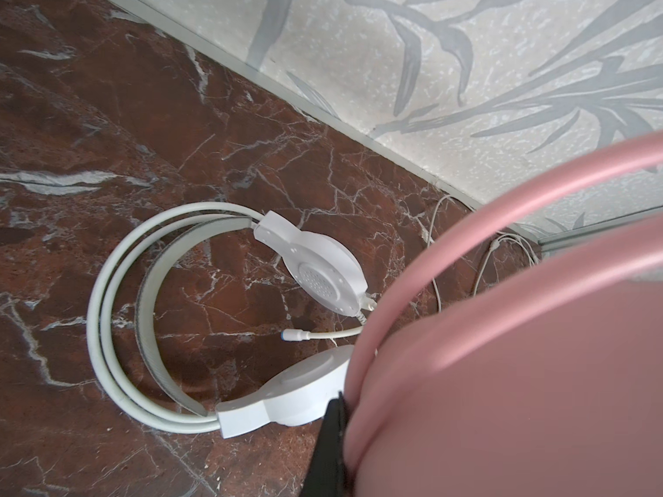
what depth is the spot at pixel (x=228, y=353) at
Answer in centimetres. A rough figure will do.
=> The spot at pixel (x=228, y=353) sits about 29 centimeters away.
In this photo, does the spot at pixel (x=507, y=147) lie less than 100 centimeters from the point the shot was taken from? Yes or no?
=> yes
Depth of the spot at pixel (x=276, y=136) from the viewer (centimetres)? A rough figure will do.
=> Roughly 38 centimeters from the viewpoint.
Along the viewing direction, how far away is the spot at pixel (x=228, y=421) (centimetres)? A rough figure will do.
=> Somewhere near 23 centimeters.
